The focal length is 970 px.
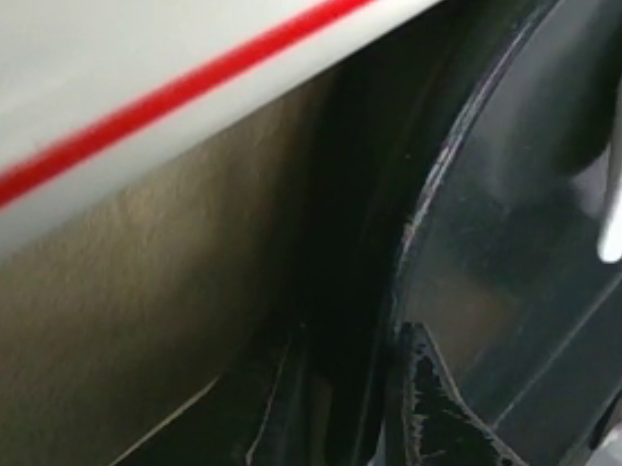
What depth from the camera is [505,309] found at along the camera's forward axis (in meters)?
0.236

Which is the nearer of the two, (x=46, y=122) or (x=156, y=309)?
(x=46, y=122)

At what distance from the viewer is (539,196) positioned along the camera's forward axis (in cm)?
21.2

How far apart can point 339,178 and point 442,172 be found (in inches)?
0.69

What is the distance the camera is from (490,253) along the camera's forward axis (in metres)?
0.205

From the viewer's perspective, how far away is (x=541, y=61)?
0.175 meters

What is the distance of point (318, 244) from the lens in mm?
134

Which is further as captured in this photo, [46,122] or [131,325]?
[131,325]

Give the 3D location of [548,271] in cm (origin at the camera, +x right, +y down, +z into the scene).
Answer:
(6.3, 1.0, 25.1)

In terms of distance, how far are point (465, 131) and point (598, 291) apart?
0.210 meters

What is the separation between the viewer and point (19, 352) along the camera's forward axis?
0.106 m

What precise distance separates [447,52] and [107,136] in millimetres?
61

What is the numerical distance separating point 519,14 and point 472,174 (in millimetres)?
65

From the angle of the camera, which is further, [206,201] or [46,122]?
[206,201]

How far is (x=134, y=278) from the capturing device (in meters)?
0.116

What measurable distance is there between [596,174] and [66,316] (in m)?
0.167

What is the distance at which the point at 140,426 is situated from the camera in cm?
13.5

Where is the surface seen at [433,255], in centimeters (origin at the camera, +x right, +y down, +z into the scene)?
(2.3, 0.4, 18.1)

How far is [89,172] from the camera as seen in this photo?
0.062 metres

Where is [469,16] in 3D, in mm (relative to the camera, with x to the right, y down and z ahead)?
(19, -26, 113)
